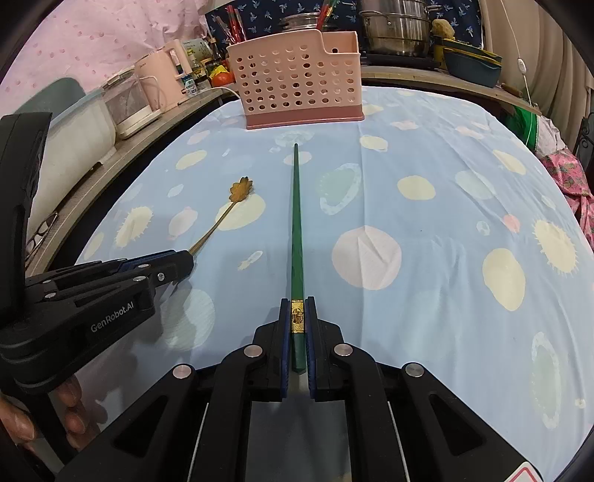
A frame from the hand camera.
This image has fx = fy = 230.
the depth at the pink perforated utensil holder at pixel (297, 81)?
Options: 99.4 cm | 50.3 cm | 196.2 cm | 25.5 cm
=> 25.5 cm
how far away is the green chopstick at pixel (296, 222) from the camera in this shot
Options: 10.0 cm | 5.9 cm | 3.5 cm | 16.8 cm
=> 16.8 cm
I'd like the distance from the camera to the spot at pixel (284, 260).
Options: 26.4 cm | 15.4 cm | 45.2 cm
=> 15.4 cm
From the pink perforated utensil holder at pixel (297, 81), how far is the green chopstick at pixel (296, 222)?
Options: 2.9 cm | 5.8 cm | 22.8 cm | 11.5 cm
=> 22.8 cm
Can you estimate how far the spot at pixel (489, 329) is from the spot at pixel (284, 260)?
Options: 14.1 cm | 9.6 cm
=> 14.1 cm
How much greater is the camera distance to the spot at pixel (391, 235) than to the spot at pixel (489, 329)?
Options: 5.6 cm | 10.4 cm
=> 5.6 cm
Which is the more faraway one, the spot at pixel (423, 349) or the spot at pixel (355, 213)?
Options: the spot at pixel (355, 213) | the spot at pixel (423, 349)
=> the spot at pixel (355, 213)
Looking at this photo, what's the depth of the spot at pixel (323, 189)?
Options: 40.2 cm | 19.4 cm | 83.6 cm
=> 19.4 cm
